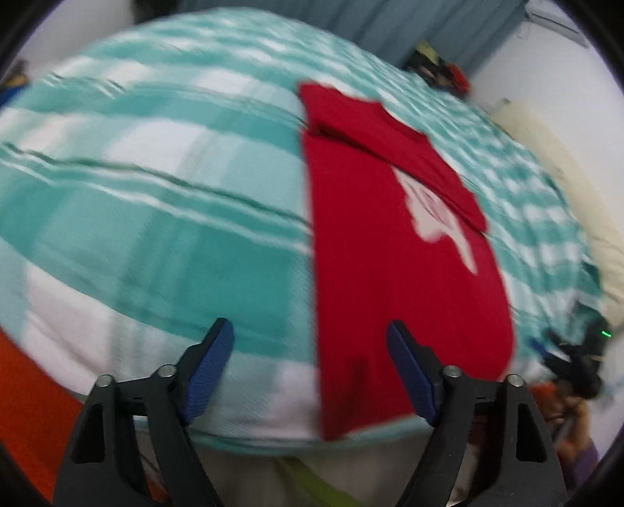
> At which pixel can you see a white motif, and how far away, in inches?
<436, 218>, 10 inches
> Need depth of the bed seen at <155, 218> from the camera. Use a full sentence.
The bed seen at <155, 218> appears at a camera distance of 5 inches.
